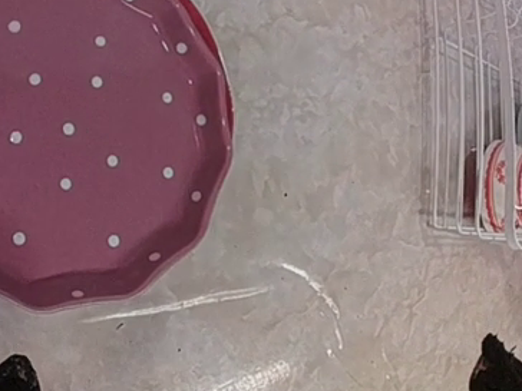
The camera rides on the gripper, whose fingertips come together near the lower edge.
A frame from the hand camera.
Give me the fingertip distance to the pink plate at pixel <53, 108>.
about 0.20 metres
